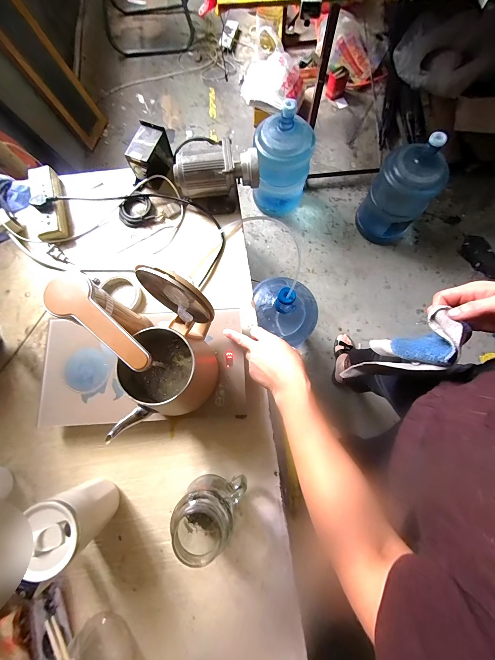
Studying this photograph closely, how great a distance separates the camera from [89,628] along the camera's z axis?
42.7cm

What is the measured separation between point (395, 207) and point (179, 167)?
1000mm

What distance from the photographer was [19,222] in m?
0.61

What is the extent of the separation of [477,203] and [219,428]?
1.80 m

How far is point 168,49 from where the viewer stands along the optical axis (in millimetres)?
1653

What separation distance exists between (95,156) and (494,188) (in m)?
2.15

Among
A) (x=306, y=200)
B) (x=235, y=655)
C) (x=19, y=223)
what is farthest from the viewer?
(x=306, y=200)

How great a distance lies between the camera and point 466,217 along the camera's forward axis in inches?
54.45

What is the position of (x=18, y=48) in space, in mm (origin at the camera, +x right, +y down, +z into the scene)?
(-950, -1169, 1103)

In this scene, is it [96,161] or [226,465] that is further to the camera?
[96,161]

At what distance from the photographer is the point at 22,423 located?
505mm

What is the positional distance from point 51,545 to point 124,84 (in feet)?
7.18

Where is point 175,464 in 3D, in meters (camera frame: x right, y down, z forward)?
(-0.133, 0.248, 0.492)

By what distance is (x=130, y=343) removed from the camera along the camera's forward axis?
30.0 cm

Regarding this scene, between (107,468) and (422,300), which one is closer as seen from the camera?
(107,468)

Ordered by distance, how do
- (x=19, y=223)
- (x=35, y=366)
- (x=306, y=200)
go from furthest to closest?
(x=306, y=200)
(x=19, y=223)
(x=35, y=366)

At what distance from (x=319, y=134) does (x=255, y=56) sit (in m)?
0.65

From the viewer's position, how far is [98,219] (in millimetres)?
599

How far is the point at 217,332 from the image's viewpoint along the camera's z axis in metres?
0.50

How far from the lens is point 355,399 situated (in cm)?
116.8

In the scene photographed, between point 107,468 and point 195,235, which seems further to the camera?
point 195,235

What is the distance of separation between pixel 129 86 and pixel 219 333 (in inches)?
76.66

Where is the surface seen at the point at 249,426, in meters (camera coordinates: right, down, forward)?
(0.003, 0.185, 0.506)
